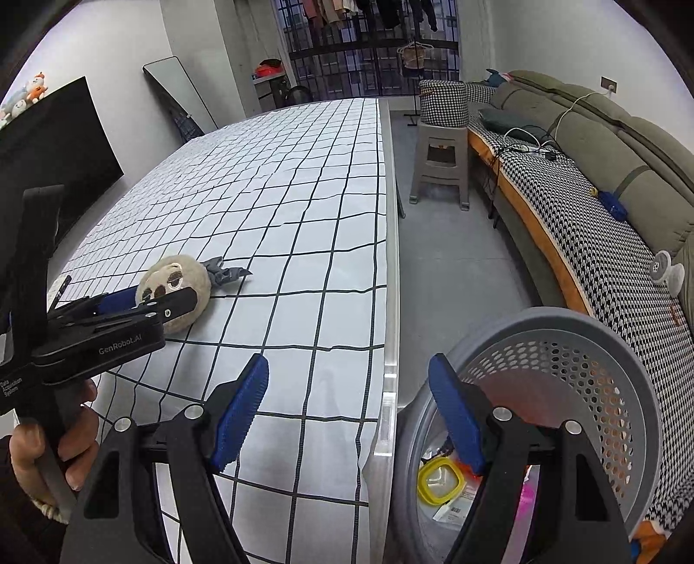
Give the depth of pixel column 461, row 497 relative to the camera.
Looks like 0.266 m.

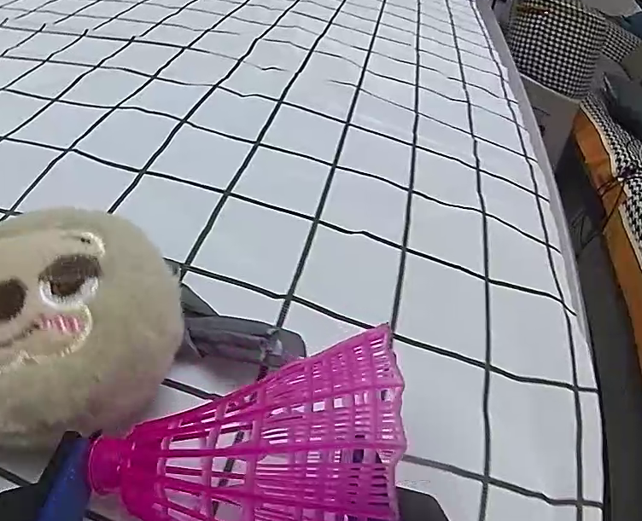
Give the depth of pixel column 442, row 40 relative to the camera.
Looks like 0.471 m.

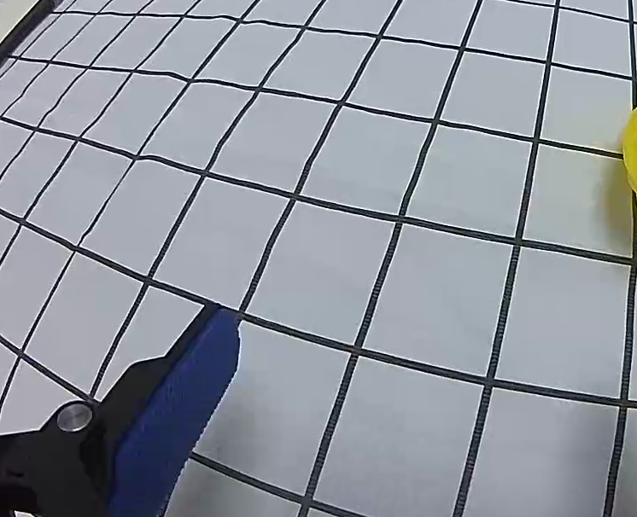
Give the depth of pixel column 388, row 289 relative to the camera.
Looks like 0.160 m.

